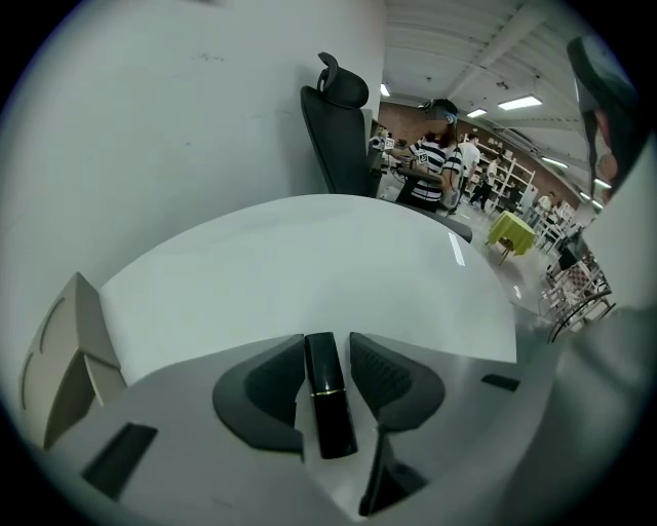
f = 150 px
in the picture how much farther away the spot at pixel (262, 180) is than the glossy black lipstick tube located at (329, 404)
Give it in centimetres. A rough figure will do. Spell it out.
Thirty-four centimetres.

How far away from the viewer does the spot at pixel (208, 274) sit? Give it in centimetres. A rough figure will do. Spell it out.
Fourteen centimetres.

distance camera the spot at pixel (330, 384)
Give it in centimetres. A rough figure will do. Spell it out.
Nine centimetres.

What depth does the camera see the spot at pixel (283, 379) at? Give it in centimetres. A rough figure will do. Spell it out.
Eight centimetres.

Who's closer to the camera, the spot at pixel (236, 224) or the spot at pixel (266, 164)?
The spot at pixel (236, 224).

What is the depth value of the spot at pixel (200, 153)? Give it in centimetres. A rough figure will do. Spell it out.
Twenty-three centimetres.

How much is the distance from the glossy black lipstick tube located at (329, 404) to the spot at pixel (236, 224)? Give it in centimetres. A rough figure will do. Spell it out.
Twenty-four centimetres.

